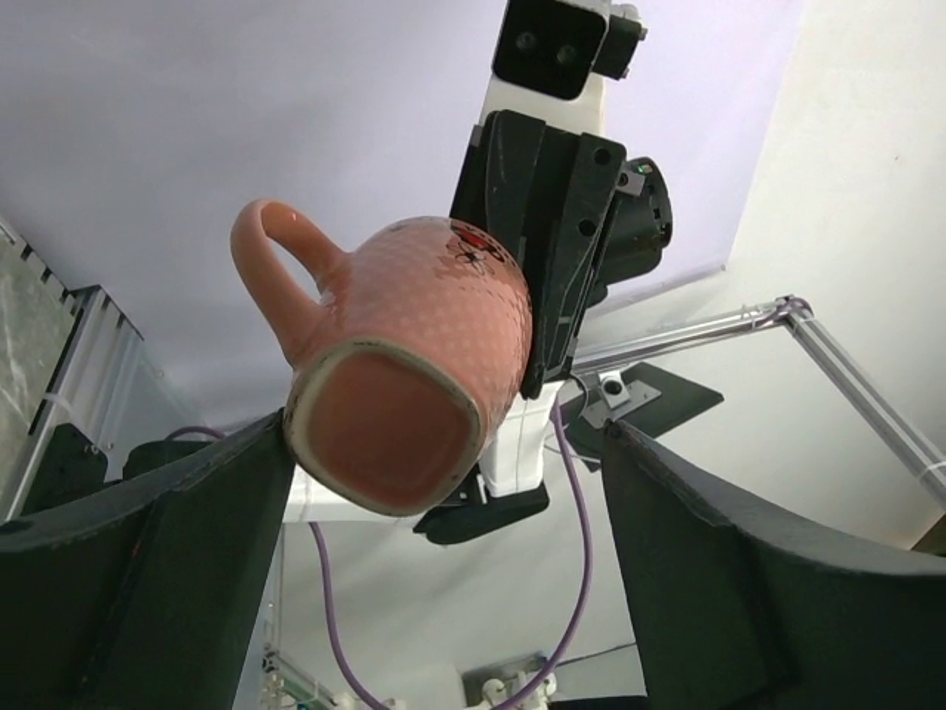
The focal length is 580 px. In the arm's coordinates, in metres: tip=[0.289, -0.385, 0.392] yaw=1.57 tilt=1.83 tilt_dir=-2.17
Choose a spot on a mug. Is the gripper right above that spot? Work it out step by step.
Mug: pixel (408, 351)
Spot straight below the gripper: (448, 427)
Offset right in the picture: about -0.018 m
Offset up in the picture: about -0.028 m (as if seen from straight overhead; perspective puts the point's pixel above the landing spot)
Picture right, in the arm's axes = (cos(yaw), sin(yaw)) = (cos(1.57), sin(1.57)) = (0.001, 1.000)
Picture up, in the arm's axes = (-sin(yaw), cos(yaw)) = (-1.000, 0.001)
Move = offset right * picture right + offset up * picture up = -0.018 * (0.001, 1.000) + (-0.028) * (-1.000, 0.001) = (0.028, -0.018) m
New position = tip + move = (0.289, -0.385) + (0.028, -0.018) = (0.317, -0.403) m
Length of the move = sqrt(0.028^2 + (-0.018)^2) = 0.033 m
Lined up (within 0.02 m)? 0.033 >= 0.02, so no
